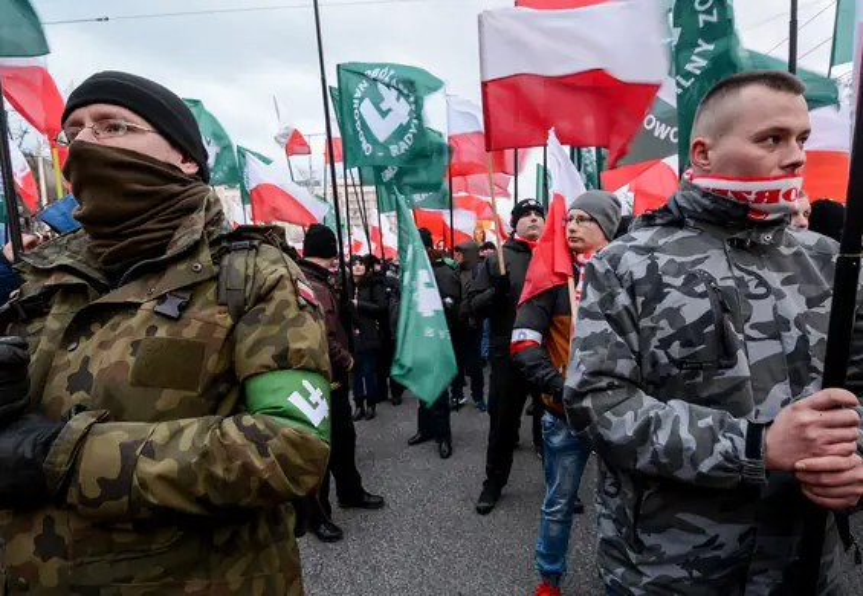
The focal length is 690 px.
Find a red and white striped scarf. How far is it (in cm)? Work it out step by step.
Position in the image: (755, 193)
Opposite edges: (685, 178), (796, 199)
Apparent span = √((796 − 685)² + (199 − 178)²) = 113 px
Real span ≈ 17.7 cm
Depth = focal length × real span / apparent span = 690 × 17.7 / 113 = 108.1 cm
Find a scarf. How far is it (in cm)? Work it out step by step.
Position in the image: (129, 202)
Opposite edges: (66, 164), (176, 231)
Apparent span = √((176 − 66)² + (231 − 164)²) = 129 px
Real span ≈ 20.2 cm
Depth = focal length × real span / apparent span = 690 × 20.2 / 129 = 108.0 cm
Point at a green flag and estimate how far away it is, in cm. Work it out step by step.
Position in the image: (420, 320)
Opposite edges: (407, 205), (429, 404)
Apparent span = √((429 − 407)² + (404 − 205)²) = 200 px
Real span ≈ 84.0 cm
Depth = focal length × real span / apparent span = 690 × 84.0 / 200 = 289.8 cm
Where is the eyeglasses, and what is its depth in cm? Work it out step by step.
Position in the image: (101, 132)
Opposite edges: (54, 139), (151, 129)
Apparent span = √((151 − 54)² + (139 − 129)²) = 98 px
Real span ≈ 15.8 cm
Depth = focal length × real span / apparent span = 690 × 15.8 / 98 = 111.2 cm
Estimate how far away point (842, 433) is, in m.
0.917
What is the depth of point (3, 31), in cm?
250.0
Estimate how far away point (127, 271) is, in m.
1.074
